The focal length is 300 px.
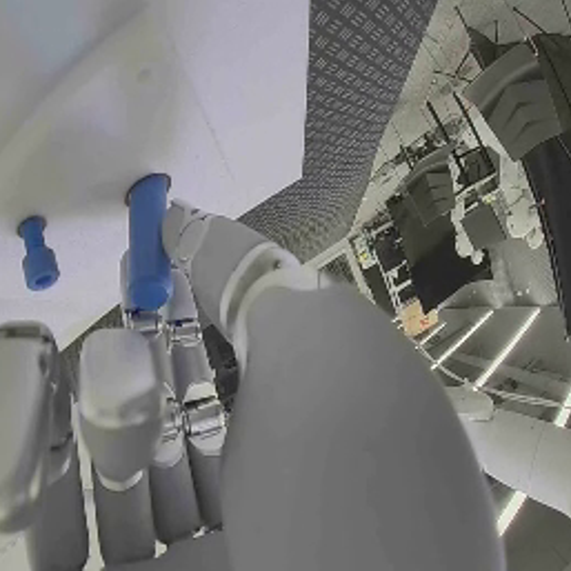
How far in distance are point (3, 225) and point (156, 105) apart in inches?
2.61

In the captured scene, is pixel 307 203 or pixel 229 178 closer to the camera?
pixel 229 178

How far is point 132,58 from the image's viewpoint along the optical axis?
70 millimetres

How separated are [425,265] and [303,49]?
8.513 ft

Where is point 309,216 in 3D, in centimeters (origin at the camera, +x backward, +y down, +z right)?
(-33.2, -6.1, 2.7)

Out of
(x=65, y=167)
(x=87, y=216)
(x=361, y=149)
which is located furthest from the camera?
(x=361, y=149)

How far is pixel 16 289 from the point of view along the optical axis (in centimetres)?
10.9

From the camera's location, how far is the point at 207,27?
3.04 inches

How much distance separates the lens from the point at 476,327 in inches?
118.57

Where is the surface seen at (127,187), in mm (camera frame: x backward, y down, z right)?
(-114, -35, -65)

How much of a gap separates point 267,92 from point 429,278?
2.602 meters

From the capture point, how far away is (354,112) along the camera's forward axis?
0.184 meters

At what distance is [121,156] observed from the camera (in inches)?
3.84

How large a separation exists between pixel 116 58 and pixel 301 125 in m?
0.111

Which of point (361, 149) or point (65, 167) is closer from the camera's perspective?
point (65, 167)

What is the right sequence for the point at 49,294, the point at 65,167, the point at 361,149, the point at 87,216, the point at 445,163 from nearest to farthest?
the point at 65,167
the point at 87,216
the point at 49,294
the point at 361,149
the point at 445,163

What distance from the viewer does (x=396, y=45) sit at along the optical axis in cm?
14.2

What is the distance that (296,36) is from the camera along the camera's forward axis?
0.328 ft

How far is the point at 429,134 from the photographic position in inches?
74.06

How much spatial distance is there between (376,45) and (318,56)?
3.5 centimetres

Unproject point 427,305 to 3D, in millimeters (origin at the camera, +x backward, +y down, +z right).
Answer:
(-2392, 104, 1204)

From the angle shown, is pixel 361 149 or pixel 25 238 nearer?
pixel 25 238

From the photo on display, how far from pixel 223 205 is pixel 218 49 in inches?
3.96
